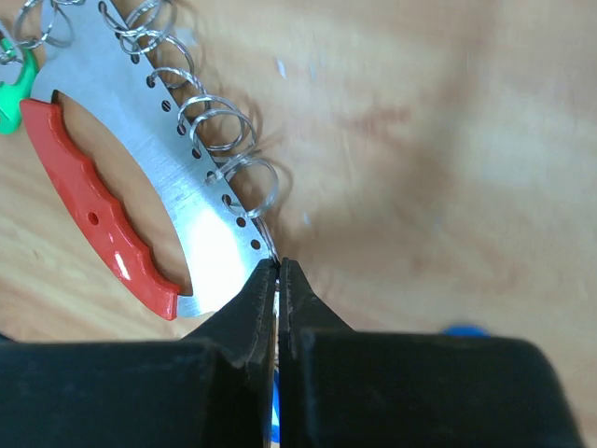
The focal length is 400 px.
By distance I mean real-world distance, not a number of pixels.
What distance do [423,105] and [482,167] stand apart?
0.087 ft

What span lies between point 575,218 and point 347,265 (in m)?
0.074

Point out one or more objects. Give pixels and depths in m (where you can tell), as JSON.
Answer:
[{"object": "silvery strip", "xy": [158, 140], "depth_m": 0.155}, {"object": "blue key", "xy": [274, 411]}, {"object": "red curved grip", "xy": [97, 210], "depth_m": 0.176}]

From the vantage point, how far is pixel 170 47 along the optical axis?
14.3 cm

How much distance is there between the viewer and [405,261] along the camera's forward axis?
0.481 feet

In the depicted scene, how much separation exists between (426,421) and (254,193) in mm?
130

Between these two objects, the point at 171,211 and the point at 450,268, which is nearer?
the point at 450,268

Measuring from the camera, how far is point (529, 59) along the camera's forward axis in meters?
0.112

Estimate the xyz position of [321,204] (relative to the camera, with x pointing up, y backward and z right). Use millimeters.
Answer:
(7, -148, 8)

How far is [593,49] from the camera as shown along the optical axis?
0.353 ft

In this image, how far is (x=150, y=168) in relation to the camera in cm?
16.1

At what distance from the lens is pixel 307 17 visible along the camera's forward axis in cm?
12.5

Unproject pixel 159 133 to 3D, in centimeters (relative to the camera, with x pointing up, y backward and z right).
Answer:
(3.6, -15.3, -5.4)

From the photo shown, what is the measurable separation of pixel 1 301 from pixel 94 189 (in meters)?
0.134

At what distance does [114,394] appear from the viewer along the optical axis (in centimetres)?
3.1

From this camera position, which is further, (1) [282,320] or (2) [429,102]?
(2) [429,102]

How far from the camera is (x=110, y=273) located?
0.651 ft
